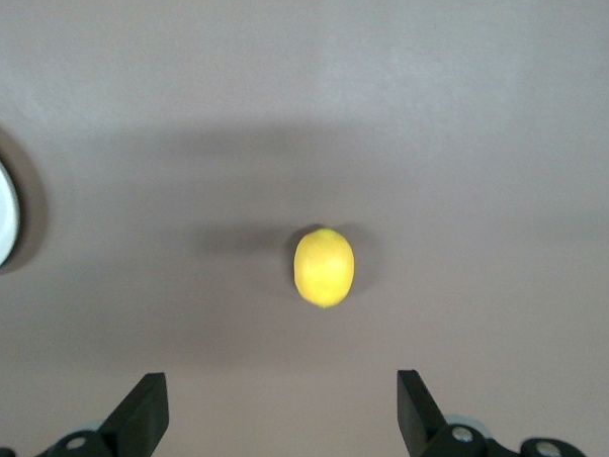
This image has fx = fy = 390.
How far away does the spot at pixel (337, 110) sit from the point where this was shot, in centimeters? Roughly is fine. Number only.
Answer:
39
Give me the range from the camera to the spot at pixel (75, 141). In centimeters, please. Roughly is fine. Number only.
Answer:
42
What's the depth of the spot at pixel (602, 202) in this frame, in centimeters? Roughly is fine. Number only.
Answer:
39
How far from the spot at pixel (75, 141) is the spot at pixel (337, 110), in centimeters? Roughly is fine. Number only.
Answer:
28
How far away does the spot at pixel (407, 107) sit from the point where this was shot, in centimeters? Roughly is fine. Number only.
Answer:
38
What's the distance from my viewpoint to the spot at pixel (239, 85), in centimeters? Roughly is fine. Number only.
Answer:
39
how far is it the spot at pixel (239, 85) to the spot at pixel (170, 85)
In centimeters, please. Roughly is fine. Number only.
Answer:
7
